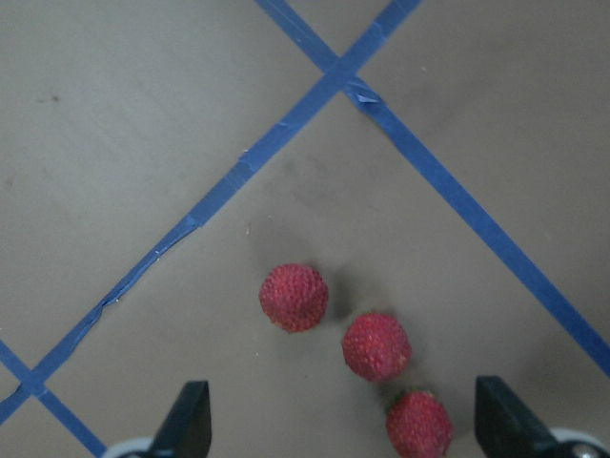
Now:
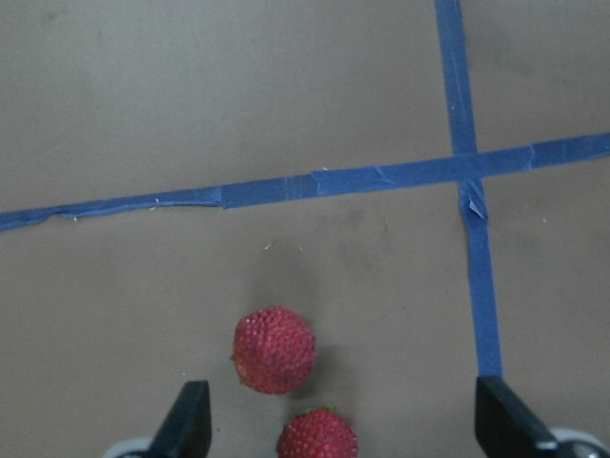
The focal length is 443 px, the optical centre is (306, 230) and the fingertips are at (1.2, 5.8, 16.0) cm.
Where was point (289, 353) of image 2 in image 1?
[296, 292]
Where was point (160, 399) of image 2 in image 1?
[255, 381]
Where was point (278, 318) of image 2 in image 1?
[279, 274]
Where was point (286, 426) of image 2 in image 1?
[342, 343]
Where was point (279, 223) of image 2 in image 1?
[244, 209]
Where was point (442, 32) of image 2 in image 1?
out of view
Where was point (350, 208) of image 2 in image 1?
[282, 164]
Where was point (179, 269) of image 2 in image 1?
[204, 287]
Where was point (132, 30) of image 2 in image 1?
[61, 154]
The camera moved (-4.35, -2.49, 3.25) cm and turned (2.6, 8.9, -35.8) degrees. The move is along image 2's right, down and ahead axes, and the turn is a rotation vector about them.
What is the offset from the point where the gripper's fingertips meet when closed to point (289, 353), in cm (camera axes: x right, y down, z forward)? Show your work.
Same point in image 1: (296, 292)
Lens distortion: small
Corrected for the turn = (296, 292) rotated by (-2.6, -8.9, 35.8) degrees = (189, 274)
Shift in x = 189 − 289 = -100 px
Pixels from centre = 189 − 306 = -117 px
Depth = (focal length × move right − pixels from centre × move ahead) ÷ shift = (443 × (-4.35) − (-117) × 3.25) ÷ (-100) = (-1927.05 − (-380.25)) ÷ (-100) = -1546.8 ÷ (-100) = 15.5 cm
Right of the camera = (x − centre x) × depth ÷ focal length = (289 − 306) × 15.5 ÷ 443 = -0.6 cm
Down from the camera = (y − centre y) × depth ÷ focal length = (353 − 230) × 15.5 ÷ 443 = 4.3 cm
From the fingertips = (right, down, depth) − fingertips = (-0.6, 4.3, 15.5) − (1.2, 5.8, 16.0) = (-1.8, -1.5, -0.5) cm
Between the fingers? maybe
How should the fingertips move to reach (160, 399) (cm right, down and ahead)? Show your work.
Same point in image 1: (255, 381)
Lens distortion: small
Corrected for the turn = (255, 381) rotated by (-2.6, -8.9, 35.8) degrees = (95, 326)
Shift in y = 326 − 399 = -73 px
Pixels from centre = 326 − 230 = 96 px
Depth = (focal length × move down − pixels from centre × move ahead) ÷ shift = (443 × (-2.49) − 96 × 3.25) ÷ (-73) = (-1103.07 − 312) ÷ (-73) = -1415.07 ÷ (-73) = 19.4 cm
Right of the camera = (x − centre x) × depth ÷ focal length = (160 − 306) × 19.4 ÷ 443 = -6.4 cm
Down from the camera = (y − centre y) × depth ÷ focal length = (399 − 230) × 19.4 ÷ 443 = 7.4 cm
From the fingertips = (right, down, depth) − fingertips = (-6.4, 7.4, 19.4) − (1.2, 5.8, 16.0) = (-7.6, 1.6, 3.4) cm
Between the fingers? no
